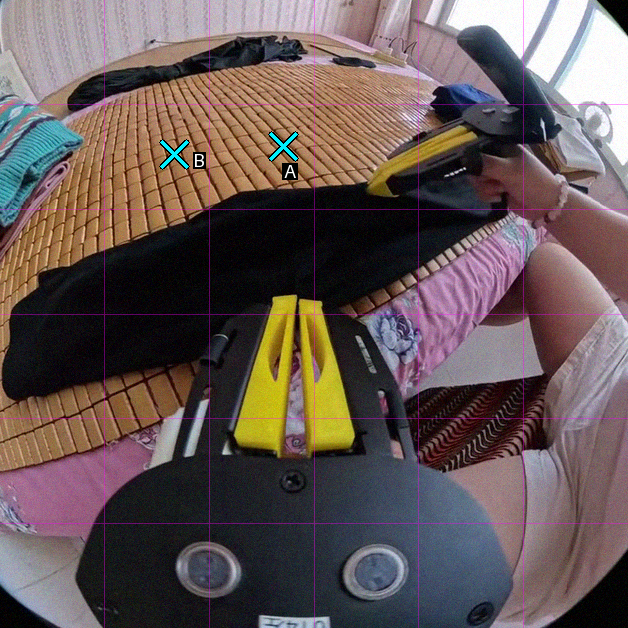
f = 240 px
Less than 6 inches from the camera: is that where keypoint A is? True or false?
False.
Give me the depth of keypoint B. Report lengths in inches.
11.5
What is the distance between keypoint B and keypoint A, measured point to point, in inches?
7.5
